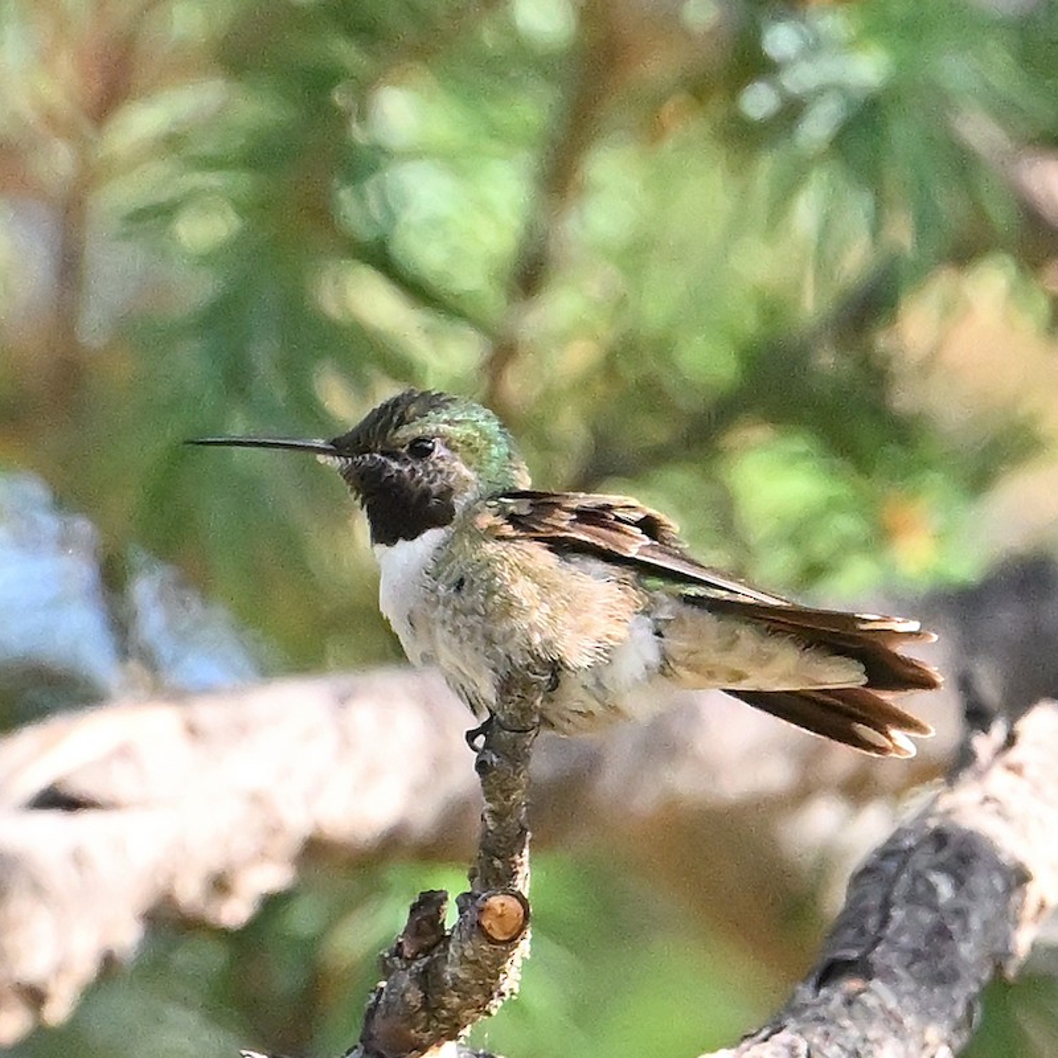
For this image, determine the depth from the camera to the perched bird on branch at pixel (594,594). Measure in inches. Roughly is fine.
It's 12 inches away.
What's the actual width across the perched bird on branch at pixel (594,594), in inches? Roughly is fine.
1 inch, roughly.
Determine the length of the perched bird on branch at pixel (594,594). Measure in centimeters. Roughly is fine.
About 9 centimeters, I think.
